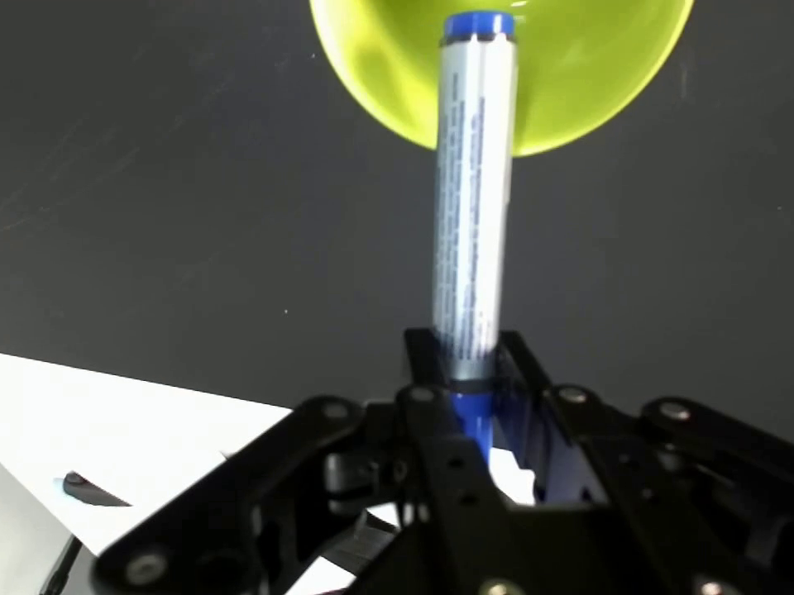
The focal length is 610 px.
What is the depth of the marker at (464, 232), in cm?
15.0
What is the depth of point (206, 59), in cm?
28.0
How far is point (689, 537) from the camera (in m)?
0.079
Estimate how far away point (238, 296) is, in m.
0.410
